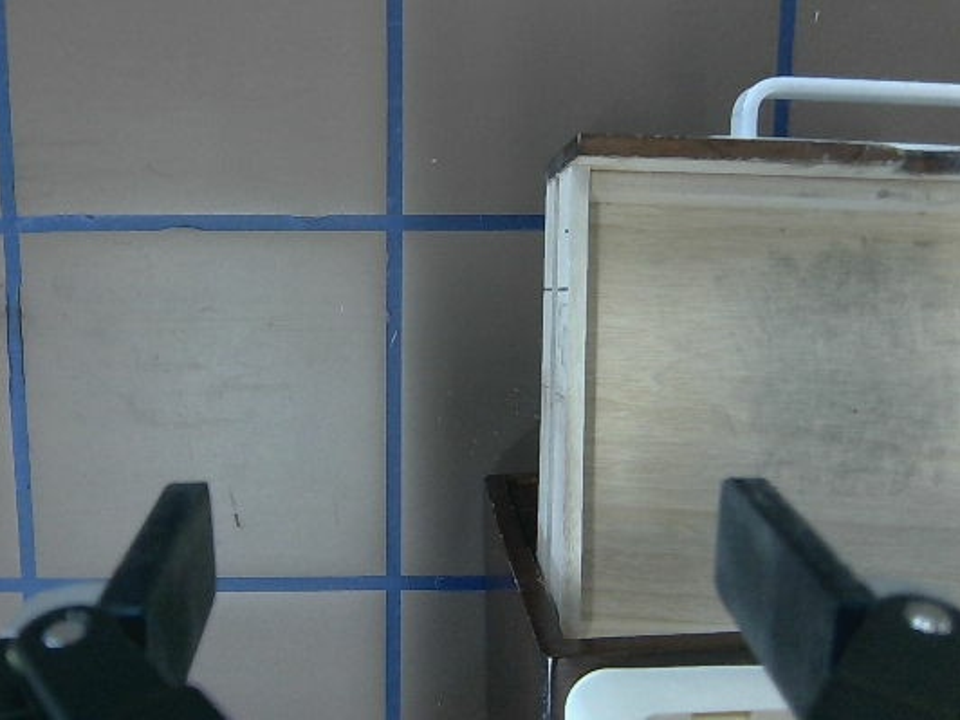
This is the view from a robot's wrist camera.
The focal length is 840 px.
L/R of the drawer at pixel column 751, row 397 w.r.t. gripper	right
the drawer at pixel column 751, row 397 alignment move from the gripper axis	right: 16 cm / down: 7 cm
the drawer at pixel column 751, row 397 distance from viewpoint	42 cm
